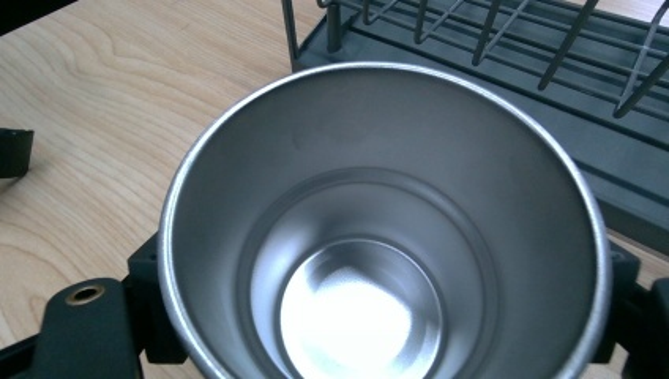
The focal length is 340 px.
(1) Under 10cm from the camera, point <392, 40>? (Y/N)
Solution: N
